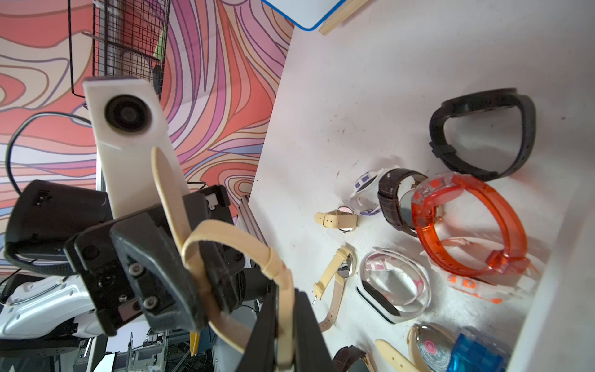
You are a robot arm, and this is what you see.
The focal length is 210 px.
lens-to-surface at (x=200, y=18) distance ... 484mm
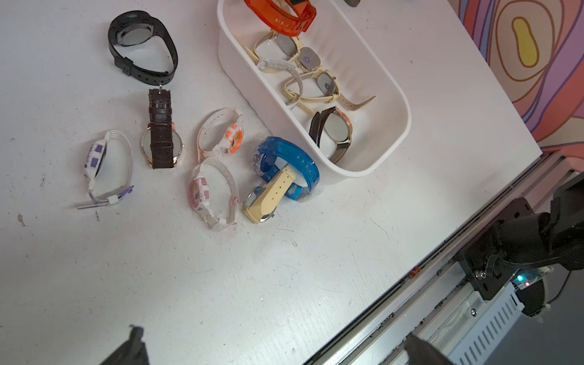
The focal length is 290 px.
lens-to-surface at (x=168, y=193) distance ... 283mm
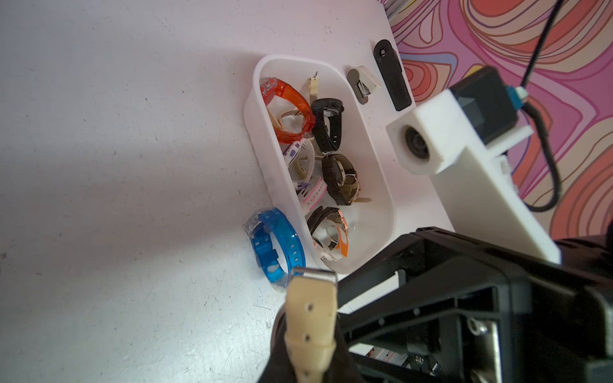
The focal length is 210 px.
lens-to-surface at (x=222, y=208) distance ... 227mm
